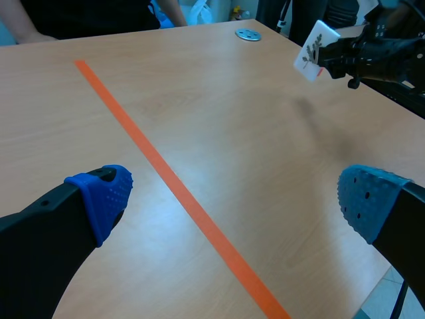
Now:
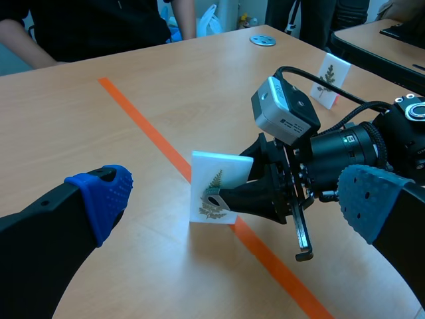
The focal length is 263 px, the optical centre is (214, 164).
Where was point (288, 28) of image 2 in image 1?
[278, 25]
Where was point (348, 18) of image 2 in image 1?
[339, 20]
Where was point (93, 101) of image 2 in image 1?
[67, 83]
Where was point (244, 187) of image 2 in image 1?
moved
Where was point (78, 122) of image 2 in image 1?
[50, 104]
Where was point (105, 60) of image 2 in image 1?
[84, 41]
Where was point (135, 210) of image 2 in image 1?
hidden
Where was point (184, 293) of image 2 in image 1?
[143, 282]
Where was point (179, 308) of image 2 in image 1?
[137, 296]
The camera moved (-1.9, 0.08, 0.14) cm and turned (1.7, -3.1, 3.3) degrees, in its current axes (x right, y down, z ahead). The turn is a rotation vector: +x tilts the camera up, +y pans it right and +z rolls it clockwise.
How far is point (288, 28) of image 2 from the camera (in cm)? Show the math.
Match in image 1: (278, 25)
Lens distortion: small
With the camera's turn undone = (278, 25) rotated by (-1.7, 3.1, -3.3) degrees = (284, 29)
Disparity in x = 284 − 288 = -4 px, too small to triangulate
Depth ≈ 155.9 cm
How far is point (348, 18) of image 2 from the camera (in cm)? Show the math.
Match in image 1: (339, 20)
Lens distortion: small
With the camera's turn undone = (339, 20) rotated by (-1.7, 3.1, -3.3) degrees = (346, 19)
Disparity in x = 346 − 348 = -2 px, too small to triangulate
Depth ≈ 205.2 cm
